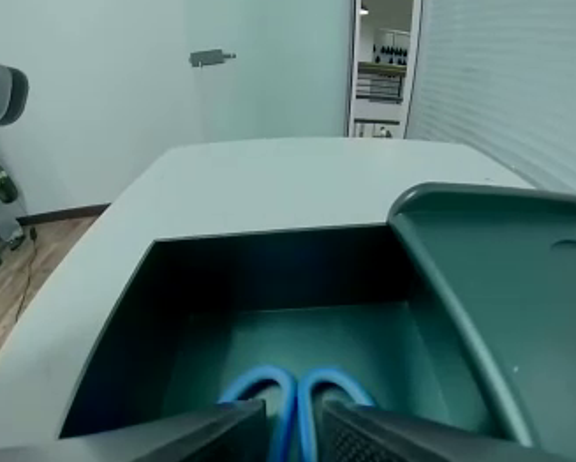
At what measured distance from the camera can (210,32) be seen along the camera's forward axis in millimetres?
1385

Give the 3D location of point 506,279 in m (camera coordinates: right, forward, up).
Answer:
(0.085, 0.085, -0.016)

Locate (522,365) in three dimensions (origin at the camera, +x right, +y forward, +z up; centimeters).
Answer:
(6.9, 5.6, -3.7)

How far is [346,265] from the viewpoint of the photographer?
0.469 feet

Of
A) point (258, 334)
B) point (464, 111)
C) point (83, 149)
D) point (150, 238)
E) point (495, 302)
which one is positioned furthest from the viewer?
point (83, 149)

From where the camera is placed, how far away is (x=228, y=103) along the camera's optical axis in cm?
160.6

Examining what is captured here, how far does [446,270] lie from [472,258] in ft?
0.058

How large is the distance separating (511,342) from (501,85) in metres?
0.595

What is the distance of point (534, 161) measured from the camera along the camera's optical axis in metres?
0.359

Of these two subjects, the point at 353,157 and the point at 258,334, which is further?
the point at 353,157

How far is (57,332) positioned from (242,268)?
14.6cm

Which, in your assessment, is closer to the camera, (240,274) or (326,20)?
(240,274)

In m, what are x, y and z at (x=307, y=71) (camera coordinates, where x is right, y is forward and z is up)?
(0.115, 1.572, 0.999)

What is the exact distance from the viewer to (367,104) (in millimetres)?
2110

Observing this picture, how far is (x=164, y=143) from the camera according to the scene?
1.761 metres

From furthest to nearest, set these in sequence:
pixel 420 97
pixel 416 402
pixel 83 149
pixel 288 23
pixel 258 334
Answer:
pixel 83 149 > pixel 288 23 > pixel 420 97 > pixel 258 334 > pixel 416 402

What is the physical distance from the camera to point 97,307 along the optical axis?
0.543 feet

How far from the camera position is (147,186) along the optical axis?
35.1 cm

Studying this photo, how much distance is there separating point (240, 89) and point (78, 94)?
118.4cm

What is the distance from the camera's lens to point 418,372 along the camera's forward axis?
4.79 inches

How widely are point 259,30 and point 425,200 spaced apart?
1.755 meters

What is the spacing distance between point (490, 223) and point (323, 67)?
1786mm

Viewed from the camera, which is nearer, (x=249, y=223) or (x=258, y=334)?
(x=258, y=334)
